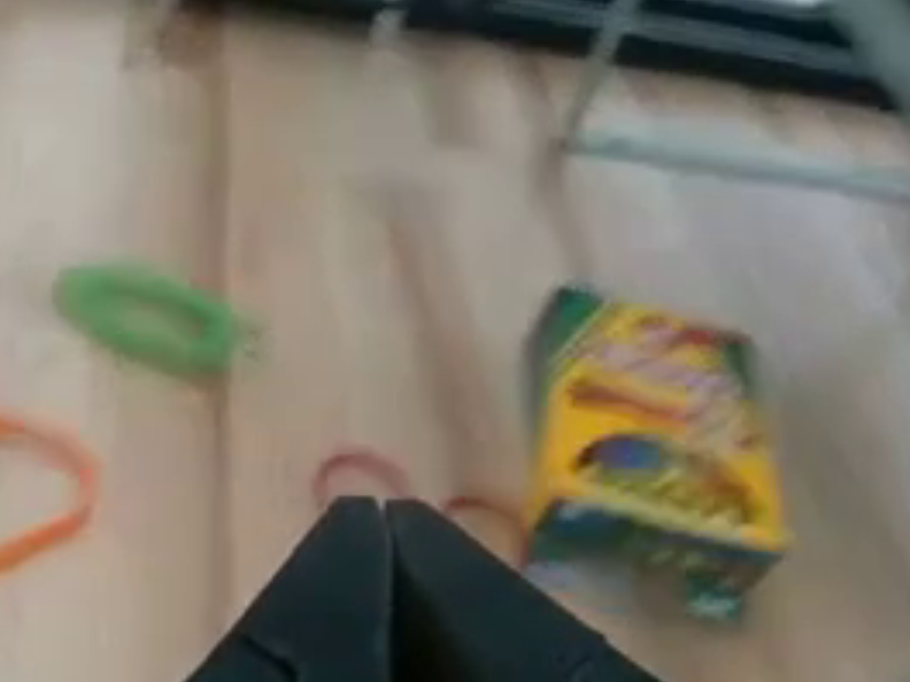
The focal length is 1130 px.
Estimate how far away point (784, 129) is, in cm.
57.8
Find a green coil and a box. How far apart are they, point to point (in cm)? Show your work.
Green coil: pixel (167, 325), depth ≈ 37.4 cm
Box: pixel (656, 483), depth ≈ 33.7 cm
Difference across the image ≈ 15.9 cm
Depth difference = 37.4 - 33.7 = 3.7 cm
Straight-line distance = sqrt(difference across the image^2 + depth difference^2) = sqrt(15.9^2 + 3.7^2) = 16.3 cm
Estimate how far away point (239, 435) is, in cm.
35.2
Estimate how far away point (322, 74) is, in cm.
51.8
